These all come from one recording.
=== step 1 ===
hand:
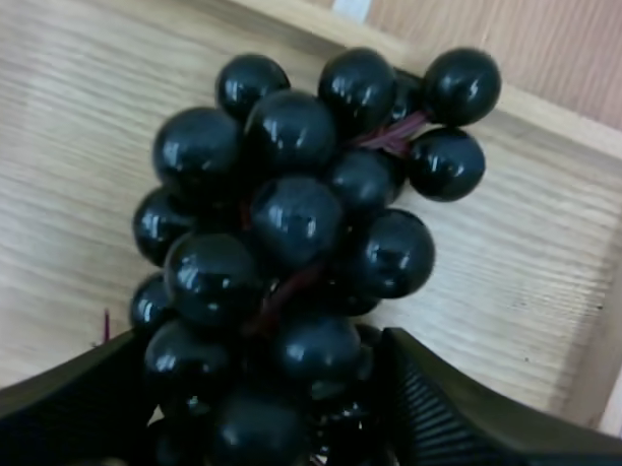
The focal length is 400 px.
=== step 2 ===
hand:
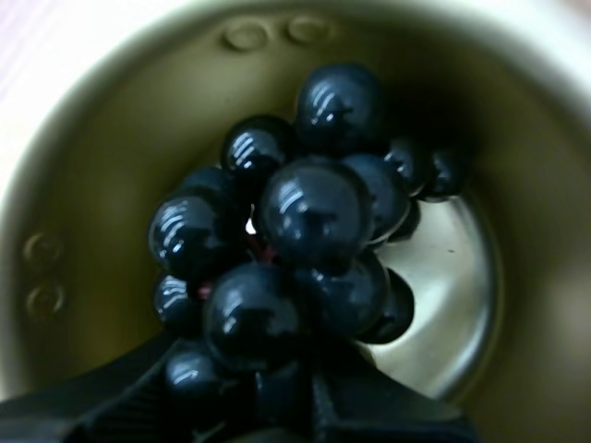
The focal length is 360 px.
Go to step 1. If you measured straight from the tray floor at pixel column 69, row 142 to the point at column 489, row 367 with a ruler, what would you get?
16.2 cm.
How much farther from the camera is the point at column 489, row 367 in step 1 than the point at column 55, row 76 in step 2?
5.6 cm.
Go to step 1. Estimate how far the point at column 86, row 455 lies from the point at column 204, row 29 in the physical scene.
12.0 cm.
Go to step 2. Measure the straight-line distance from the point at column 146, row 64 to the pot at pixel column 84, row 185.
4.1 cm.
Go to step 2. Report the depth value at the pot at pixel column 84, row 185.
10.4 cm.
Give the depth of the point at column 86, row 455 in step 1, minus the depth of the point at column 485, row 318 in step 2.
-4.4 cm.
